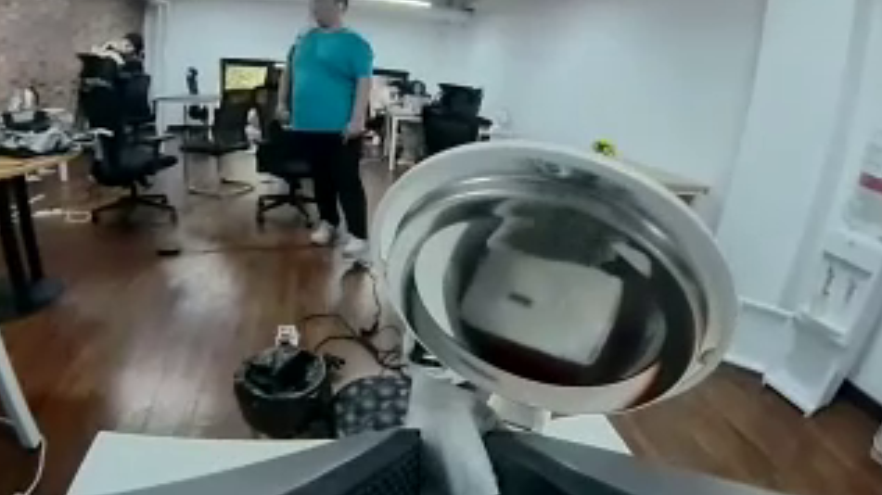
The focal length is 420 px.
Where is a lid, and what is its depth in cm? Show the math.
Position in the image: (546, 271)
Opposite edges: (370, 239), (734, 320)
Size in the image = √((734 - 370)² + (320 - 239)²) = 373 px
Real size ≈ 12.2 cm
Depth = focal length × real size / size in the image = 420 × 12.2 / 373 = 13.7 cm
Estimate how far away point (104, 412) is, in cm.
120.1
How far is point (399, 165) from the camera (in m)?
5.76
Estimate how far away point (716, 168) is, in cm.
253.7
